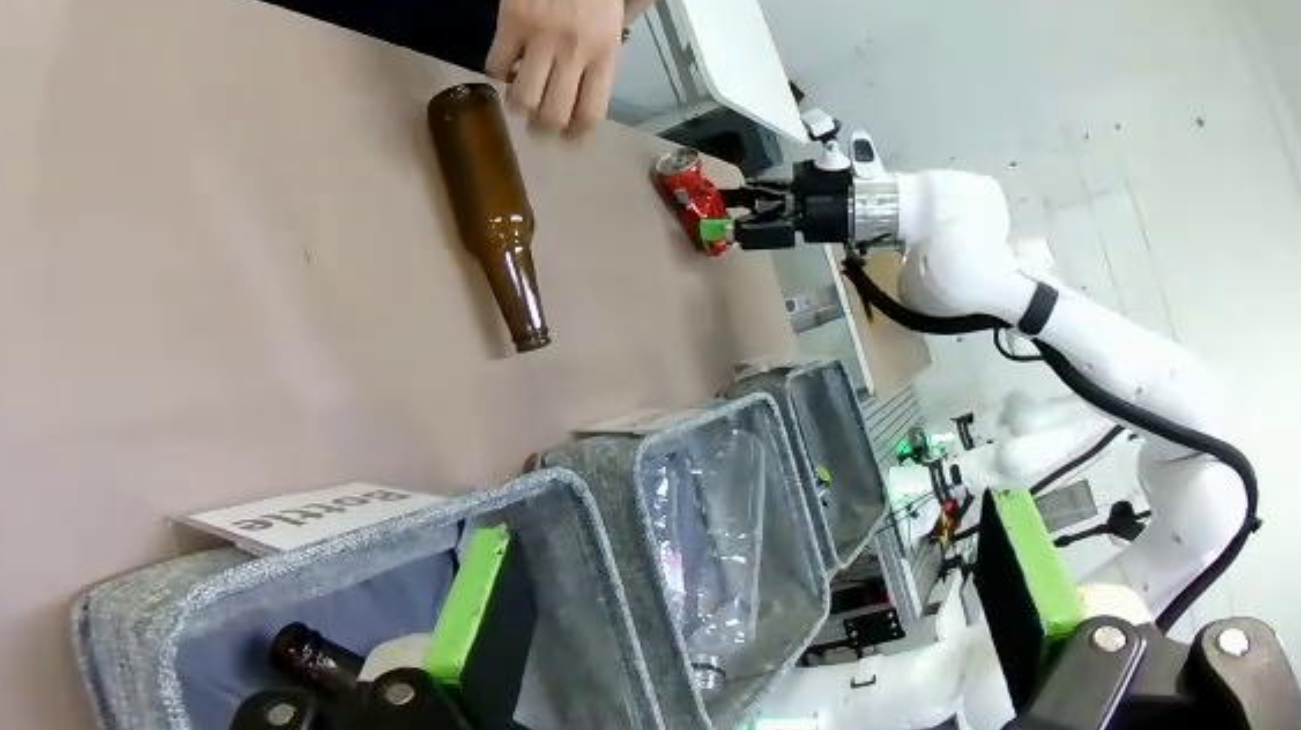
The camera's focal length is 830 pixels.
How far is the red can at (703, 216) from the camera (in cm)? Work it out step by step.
True size ~ 12.8 cm
Edge pixels: (668, 152), (723, 251)
Size in pixels = sqrt((723 - 668)**2 + (251 - 152)**2) = 113 px
Depth = focal length * true size / size in pixels = 830 * 12.8 / 113 = 94.0 cm
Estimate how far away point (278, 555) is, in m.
0.279
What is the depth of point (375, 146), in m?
0.526
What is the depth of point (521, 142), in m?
0.700
